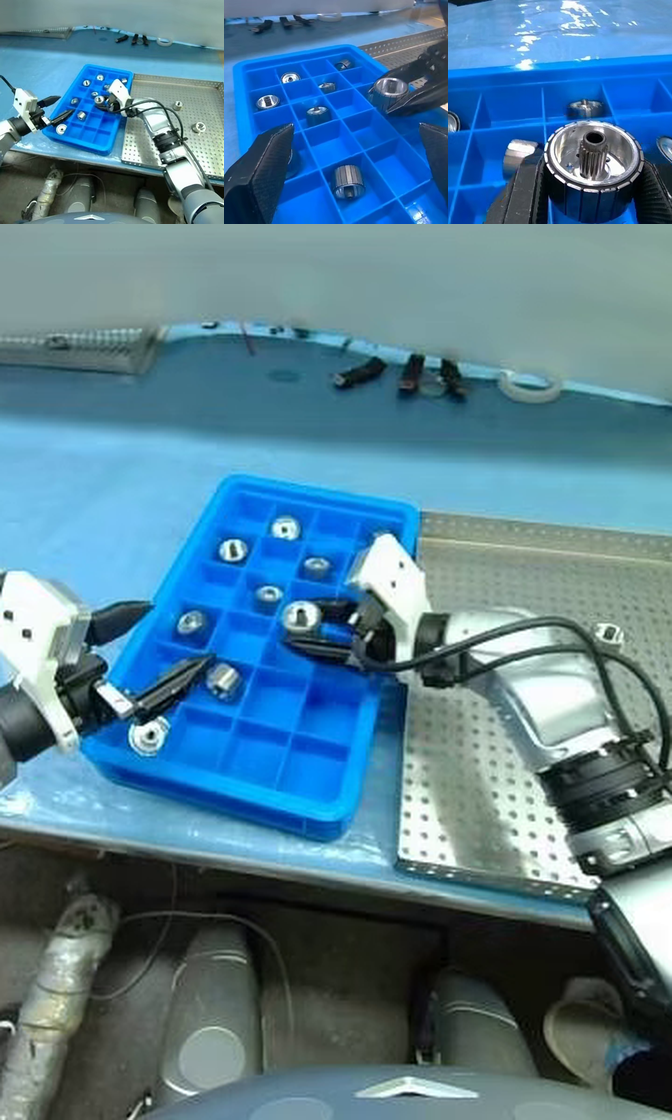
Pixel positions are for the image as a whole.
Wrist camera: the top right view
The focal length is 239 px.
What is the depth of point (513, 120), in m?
0.207
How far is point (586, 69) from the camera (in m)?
0.188
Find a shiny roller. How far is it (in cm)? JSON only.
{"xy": [592, 170], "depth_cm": 8.2}
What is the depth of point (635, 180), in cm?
7.7
